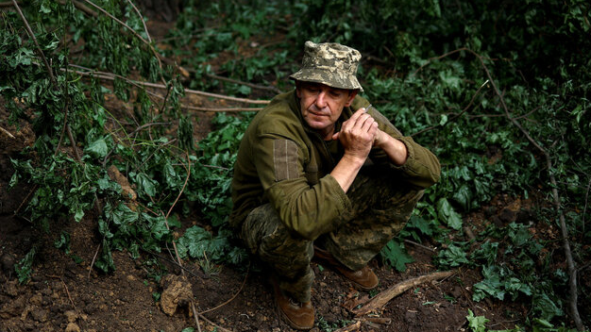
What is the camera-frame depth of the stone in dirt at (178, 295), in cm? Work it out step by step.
Edge pixels: (172, 274), (172, 315)
Real size across the view ≈ 23.0 cm
Apparent size = 315 - 274 = 41 px
Focal length ≈ 590 px
Distance from the camera = focal length · real size / apparent size = 590 · 23.0 / 41 = 331.0 cm
